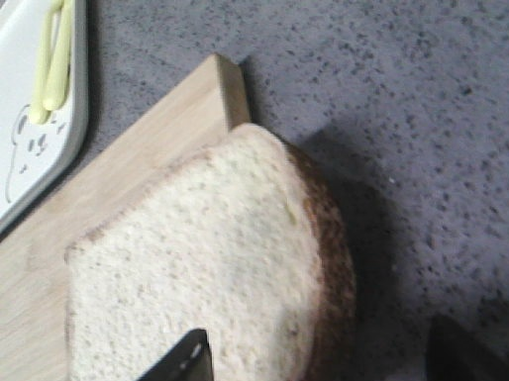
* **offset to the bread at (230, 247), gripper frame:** Left by 3.1 cm, then up by 0.8 cm, then forward by 4.8 cm.
